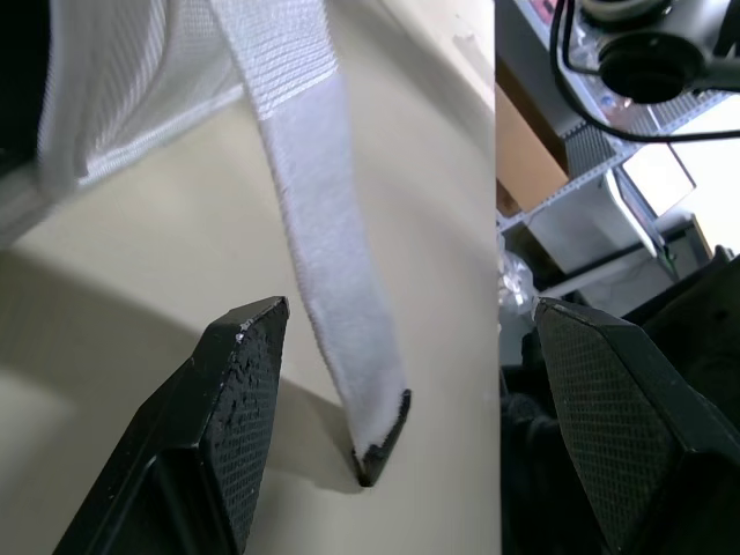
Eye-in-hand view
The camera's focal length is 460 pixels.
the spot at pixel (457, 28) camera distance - 40.8 cm
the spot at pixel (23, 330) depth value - 8.1 cm
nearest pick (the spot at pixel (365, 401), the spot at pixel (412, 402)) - the spot at pixel (365, 401)
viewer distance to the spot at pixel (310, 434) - 11.1 cm
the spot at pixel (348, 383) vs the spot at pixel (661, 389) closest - the spot at pixel (661, 389)
